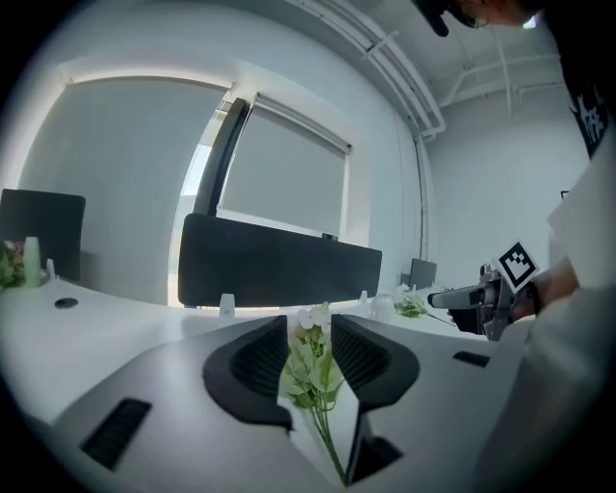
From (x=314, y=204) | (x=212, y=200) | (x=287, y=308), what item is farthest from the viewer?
(x=314, y=204)

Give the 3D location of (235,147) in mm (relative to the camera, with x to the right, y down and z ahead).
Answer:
(-336, -457, 559)

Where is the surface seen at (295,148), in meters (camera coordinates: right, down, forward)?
(-0.071, -0.542, 0.718)

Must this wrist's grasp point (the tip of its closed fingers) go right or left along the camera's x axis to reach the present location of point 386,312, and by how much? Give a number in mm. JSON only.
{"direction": "right", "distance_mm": 181}

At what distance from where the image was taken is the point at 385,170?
90.4 centimetres

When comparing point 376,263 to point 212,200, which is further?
point 376,263

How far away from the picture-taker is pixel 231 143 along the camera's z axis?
1.812 feet

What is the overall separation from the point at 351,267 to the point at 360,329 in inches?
20.67

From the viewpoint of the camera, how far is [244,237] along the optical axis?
0.366 m

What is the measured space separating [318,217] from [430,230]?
135.9 cm

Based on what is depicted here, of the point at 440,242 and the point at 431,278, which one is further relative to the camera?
the point at 440,242

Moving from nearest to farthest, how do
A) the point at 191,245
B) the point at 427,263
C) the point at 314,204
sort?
the point at 191,245 < the point at 314,204 < the point at 427,263

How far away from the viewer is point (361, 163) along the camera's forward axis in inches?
33.21

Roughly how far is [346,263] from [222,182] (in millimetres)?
623

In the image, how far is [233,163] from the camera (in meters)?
0.560

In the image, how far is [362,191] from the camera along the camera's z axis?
819 millimetres

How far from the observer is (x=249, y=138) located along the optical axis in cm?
58.7

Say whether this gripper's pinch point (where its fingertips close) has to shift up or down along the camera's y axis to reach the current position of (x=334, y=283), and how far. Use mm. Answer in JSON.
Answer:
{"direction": "down", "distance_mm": 87}

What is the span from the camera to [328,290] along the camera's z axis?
51.3 centimetres

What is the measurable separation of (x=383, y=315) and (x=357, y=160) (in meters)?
0.952

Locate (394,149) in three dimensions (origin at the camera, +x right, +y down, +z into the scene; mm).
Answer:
(753, -842, 1021)

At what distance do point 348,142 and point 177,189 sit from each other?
3.480 feet

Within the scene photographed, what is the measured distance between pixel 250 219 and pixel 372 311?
0.592 metres

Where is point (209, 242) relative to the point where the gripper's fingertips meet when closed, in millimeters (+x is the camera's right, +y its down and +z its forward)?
(-253, -63, 212)

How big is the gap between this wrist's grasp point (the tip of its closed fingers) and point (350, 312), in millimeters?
462

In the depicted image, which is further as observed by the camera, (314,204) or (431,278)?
(431,278)

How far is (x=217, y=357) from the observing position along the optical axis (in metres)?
0.041
